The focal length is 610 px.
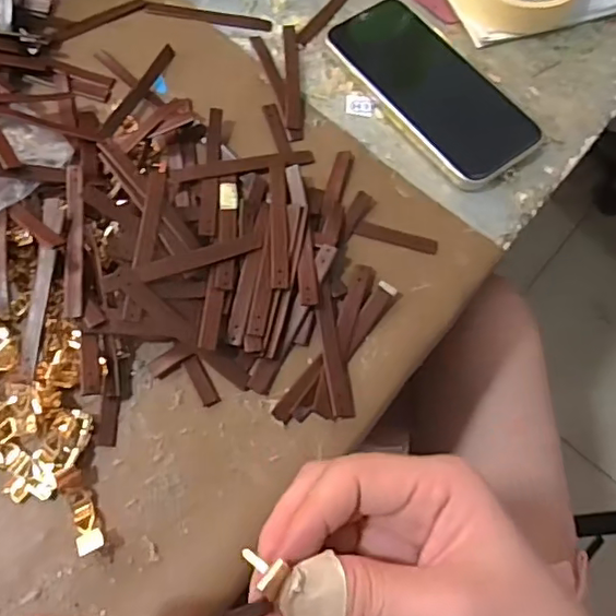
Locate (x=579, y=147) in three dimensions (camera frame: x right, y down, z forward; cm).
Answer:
(18.5, -11.2, 44.0)

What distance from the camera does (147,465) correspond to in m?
0.323

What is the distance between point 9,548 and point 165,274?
0.157 metres

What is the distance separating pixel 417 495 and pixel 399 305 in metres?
0.160

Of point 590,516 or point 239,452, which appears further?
point 590,516

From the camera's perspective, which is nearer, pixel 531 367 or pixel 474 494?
pixel 474 494

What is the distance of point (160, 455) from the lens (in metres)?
0.326

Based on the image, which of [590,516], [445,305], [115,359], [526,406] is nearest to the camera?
[115,359]

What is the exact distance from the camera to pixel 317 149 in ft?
1.339

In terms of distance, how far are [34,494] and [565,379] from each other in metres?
1.070

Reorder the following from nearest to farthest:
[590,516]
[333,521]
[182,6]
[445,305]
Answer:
[333,521]
[445,305]
[182,6]
[590,516]

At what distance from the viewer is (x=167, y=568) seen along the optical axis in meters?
0.309

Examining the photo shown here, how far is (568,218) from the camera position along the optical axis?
1.198 meters

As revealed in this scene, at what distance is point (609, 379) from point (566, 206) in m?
0.320

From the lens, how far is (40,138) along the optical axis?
1.159ft

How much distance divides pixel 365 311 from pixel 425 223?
0.076m

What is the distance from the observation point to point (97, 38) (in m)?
0.416

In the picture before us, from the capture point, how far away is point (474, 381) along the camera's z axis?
0.544 meters

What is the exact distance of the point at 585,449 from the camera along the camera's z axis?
116.1 centimetres

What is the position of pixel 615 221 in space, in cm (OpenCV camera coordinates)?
(65.0, -19.1, 138.8)

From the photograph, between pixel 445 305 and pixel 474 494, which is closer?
pixel 474 494

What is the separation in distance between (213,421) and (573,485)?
94.4 cm

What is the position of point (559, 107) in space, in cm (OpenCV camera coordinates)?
(17.7, -14.3, 44.8)
